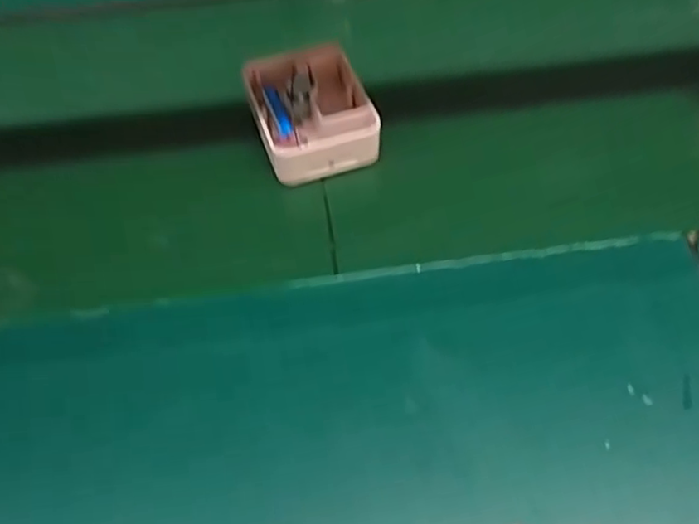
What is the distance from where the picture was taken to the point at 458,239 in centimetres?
67.1

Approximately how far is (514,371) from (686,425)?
0.117 metres

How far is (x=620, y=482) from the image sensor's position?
0.406 metres

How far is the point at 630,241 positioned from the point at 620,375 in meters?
0.121

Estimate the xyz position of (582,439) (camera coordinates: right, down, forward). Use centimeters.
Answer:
(15.4, 11.7, 42.1)

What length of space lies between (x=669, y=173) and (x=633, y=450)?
33.2 cm

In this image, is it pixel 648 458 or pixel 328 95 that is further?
pixel 328 95

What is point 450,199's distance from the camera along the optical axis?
2.183 feet

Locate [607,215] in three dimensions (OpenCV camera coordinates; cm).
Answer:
(26.7, -4.8, 65.8)

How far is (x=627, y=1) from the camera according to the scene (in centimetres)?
71.4

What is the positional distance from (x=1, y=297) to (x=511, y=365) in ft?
1.279

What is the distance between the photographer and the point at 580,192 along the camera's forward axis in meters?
0.659

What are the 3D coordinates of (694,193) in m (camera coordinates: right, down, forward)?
(0.342, -0.068, 0.629)

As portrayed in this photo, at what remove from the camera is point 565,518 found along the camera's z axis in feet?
1.296

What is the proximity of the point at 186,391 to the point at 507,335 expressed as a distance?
0.778 feet

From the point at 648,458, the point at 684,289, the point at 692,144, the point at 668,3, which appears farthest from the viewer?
the point at 668,3

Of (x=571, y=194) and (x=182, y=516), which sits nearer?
(x=182, y=516)

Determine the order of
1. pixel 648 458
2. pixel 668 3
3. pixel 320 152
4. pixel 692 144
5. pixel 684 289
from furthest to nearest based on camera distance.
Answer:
pixel 668 3 > pixel 692 144 > pixel 320 152 > pixel 684 289 > pixel 648 458

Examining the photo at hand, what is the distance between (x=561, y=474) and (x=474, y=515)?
62 millimetres

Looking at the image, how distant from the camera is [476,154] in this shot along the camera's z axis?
0.662m

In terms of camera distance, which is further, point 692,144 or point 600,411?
point 692,144

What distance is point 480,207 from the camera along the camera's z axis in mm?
669

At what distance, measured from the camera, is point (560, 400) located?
0.435 meters
